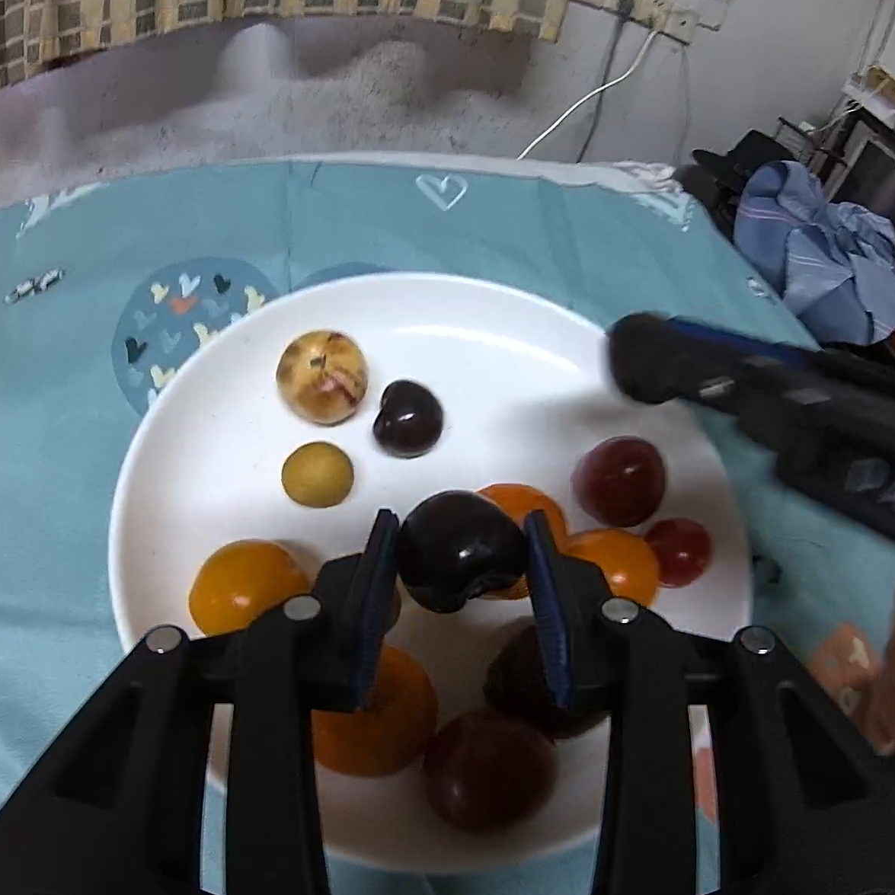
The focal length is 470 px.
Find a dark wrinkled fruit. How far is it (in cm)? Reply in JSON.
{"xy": [461, 549], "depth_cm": 10.2}
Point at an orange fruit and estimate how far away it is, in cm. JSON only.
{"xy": [372, 742], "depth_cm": 10.2}
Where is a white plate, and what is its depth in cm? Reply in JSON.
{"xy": [512, 367], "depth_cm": 23.3}
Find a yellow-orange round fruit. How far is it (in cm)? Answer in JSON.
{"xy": [626, 559], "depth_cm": 15.3}
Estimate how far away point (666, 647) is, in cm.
6.3
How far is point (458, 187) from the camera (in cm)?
36.0
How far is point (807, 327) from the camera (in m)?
0.72
